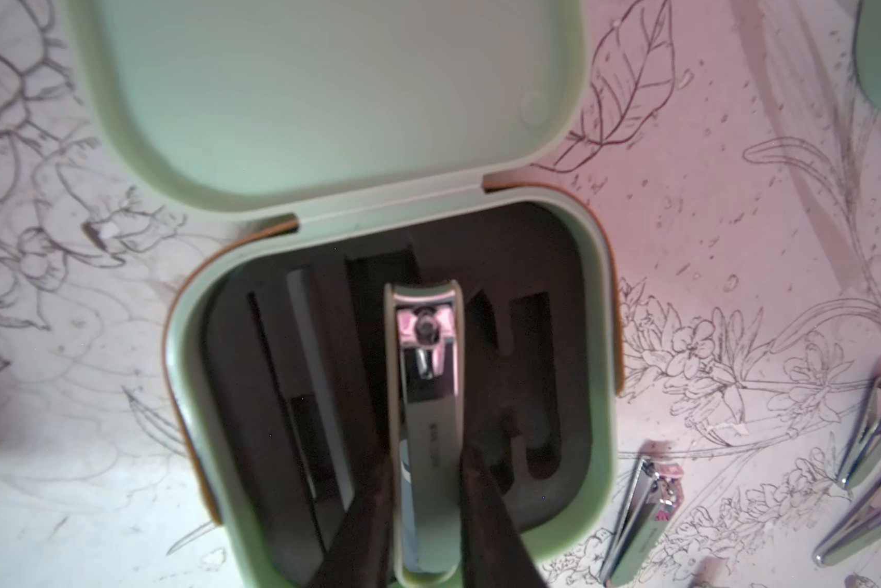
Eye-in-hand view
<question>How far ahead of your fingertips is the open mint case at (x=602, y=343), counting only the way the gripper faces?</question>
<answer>0.7 in</answer>
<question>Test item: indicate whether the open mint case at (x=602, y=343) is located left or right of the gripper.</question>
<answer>right</answer>
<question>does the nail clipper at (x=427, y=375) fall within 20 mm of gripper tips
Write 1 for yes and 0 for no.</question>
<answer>0</answer>
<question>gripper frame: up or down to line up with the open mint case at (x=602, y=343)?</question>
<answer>up</answer>
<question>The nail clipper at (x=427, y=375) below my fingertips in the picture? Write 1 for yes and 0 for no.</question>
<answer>0</answer>
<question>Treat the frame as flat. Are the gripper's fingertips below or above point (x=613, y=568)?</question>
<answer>above</answer>
